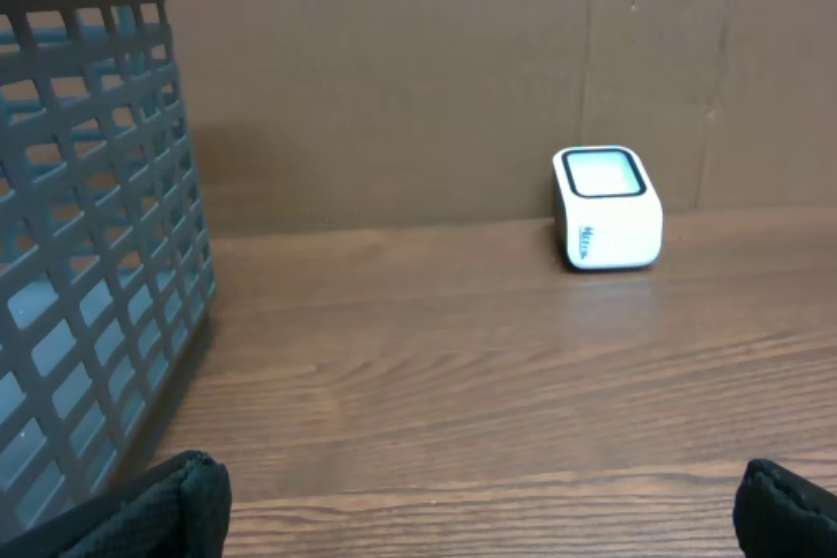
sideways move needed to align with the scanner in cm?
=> right 11.9 cm
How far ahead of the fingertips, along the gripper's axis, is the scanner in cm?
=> 39.9 cm
